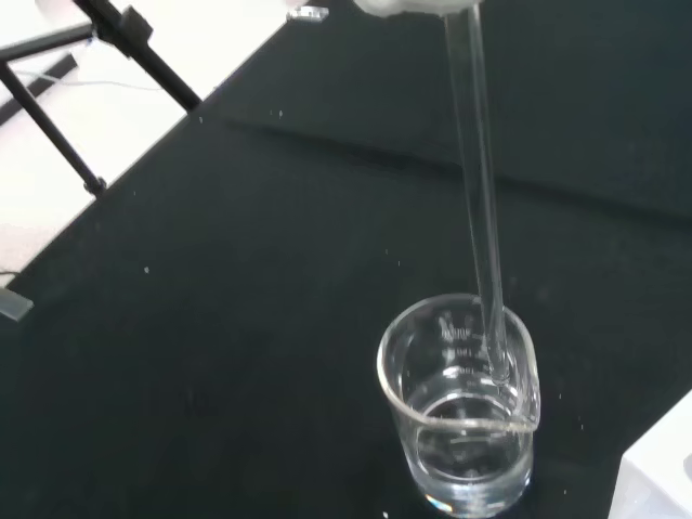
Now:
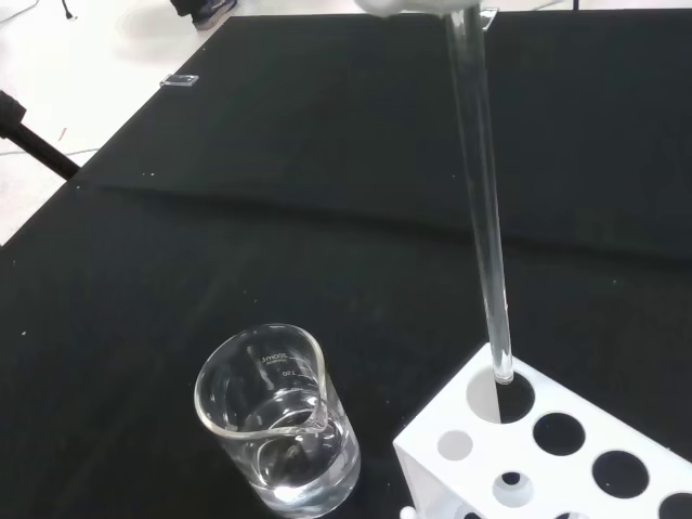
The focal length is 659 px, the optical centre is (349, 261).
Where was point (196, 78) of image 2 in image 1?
[326, 12]
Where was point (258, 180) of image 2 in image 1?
[398, 130]
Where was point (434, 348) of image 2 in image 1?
[616, 341]
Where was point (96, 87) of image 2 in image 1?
[184, 21]
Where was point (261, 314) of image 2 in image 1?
[406, 278]
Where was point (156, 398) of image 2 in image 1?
[291, 355]
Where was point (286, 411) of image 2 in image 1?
[452, 392]
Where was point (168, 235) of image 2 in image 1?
[299, 181]
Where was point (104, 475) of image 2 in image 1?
[237, 432]
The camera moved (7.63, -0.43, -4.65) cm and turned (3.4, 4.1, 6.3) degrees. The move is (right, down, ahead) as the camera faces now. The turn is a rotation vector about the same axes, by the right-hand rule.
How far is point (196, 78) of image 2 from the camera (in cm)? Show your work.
Match in image 1: (326, 12)
Lens distortion: small
With the camera's turn undone = (326, 12) rotated by (-3.4, -4.1, -6.3) degrees = (255, 61)
Shift in x = 255 − 196 = 59 px
Pixels from centre = 255 − 349 = -94 px
Depth = (focal length × move right − pixels from centre × move ahead) ÷ shift = (659 × 7.63 − (-94) × (-4.65)) ÷ 59 = (5028.17 − 437.1) ÷ 59 = 4591.07 ÷ 59 = 77.8 cm
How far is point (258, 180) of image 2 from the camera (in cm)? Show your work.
Match in image 1: (398, 130)
Lens distortion: small
With the camera's turn undone = (398, 130) rotated by (-3.4, -4.1, -6.3) degrees = (338, 168)
Shift in x = 338 − 258 = 80 px
Pixels from centre = 338 − 349 = -11 px
Depth = (focal length × move right − pixels from centre × move ahead) ÷ shift = (659 × 7.63 − (-11) × (-4.65)) ÷ 80 = (5028.17 − 51.15) ÷ 80 = 4977.02 ÷ 80 = 62.2 cm
